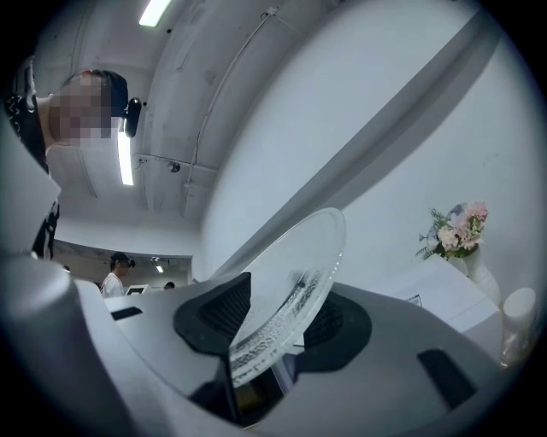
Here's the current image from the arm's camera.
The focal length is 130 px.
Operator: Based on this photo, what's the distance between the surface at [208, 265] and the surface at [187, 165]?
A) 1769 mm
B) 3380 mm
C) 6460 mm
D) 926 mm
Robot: A) 1769 mm
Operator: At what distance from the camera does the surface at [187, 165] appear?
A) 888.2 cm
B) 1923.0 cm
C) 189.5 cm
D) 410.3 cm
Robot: C) 189.5 cm
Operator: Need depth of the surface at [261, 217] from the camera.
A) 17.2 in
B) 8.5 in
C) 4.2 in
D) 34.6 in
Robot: D) 34.6 in
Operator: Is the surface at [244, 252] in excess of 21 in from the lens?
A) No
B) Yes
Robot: B) Yes
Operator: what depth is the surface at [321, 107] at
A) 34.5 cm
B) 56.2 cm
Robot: B) 56.2 cm
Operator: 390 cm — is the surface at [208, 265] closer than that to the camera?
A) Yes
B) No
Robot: A) Yes
